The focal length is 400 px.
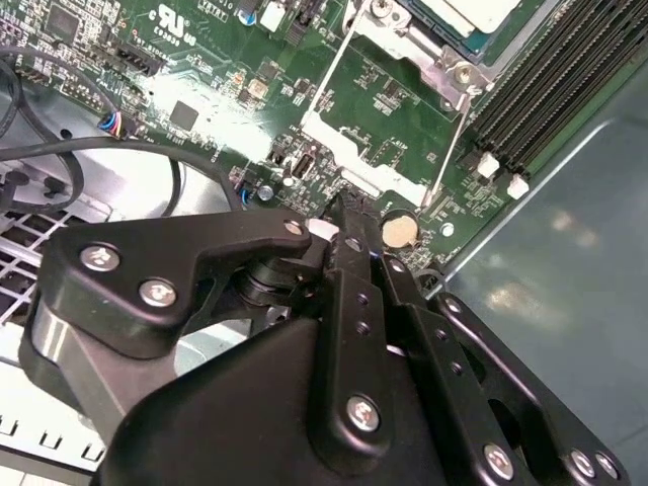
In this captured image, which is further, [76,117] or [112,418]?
[76,117]

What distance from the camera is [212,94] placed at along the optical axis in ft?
0.599

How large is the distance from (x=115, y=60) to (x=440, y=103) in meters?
0.147

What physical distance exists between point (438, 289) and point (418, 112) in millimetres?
100

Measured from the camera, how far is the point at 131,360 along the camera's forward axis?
0.219 ft

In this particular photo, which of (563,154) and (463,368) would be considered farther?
(563,154)

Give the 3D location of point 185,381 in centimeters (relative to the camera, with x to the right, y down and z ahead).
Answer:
(-2.1, 2.2, 6.2)

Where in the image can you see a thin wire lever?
[441,170]

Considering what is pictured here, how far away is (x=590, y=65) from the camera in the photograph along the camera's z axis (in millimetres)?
177

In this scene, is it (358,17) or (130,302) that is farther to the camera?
(358,17)

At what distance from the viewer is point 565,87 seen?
18.1cm

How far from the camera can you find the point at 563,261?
169 millimetres

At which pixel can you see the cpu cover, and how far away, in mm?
(349, 151), 150 mm

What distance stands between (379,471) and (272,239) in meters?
0.059

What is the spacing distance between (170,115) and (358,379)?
0.164m

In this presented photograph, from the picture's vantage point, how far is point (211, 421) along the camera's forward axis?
57 mm

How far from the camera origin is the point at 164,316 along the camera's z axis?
0.066m

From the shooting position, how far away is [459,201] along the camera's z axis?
21.4 centimetres

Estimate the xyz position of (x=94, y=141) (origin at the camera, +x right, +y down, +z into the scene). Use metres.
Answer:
(-0.102, -0.045, 0.180)
